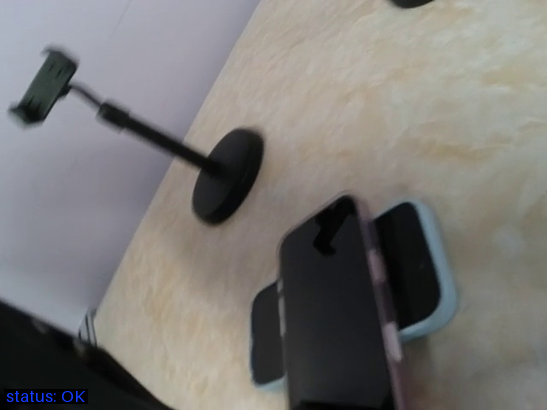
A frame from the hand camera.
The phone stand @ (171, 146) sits 42.6 centimetres from the camera.
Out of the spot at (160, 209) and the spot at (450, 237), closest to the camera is the spot at (450, 237).
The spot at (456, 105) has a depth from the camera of 24.8 centimetres.
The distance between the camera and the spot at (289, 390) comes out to 22.9 centimetres.
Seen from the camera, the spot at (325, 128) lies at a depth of 35.6 centimetres.
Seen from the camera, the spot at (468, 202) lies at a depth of 21.5 centimetres.
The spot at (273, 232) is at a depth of 35.3 centimetres.
